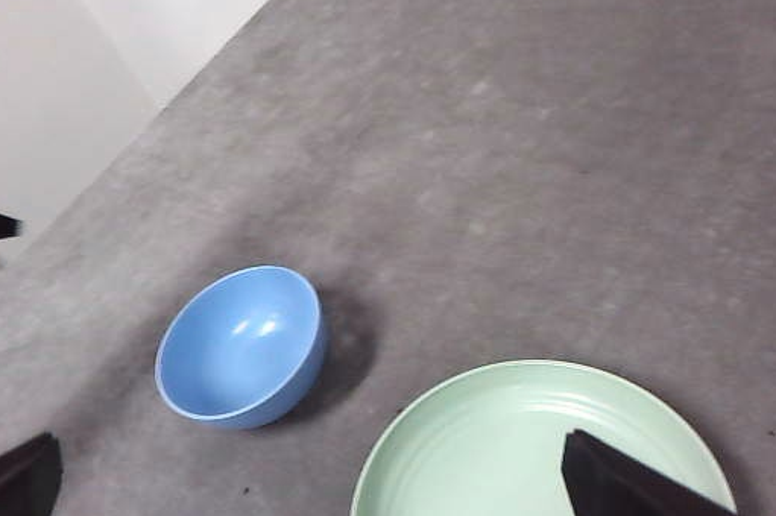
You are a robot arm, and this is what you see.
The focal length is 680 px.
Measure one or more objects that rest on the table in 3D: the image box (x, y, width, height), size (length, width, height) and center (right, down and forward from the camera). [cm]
- blue bowl: [155, 266, 171, 163], [13.5, 13.0, 5.8], [-10.0, 7.4, 50.7] cm

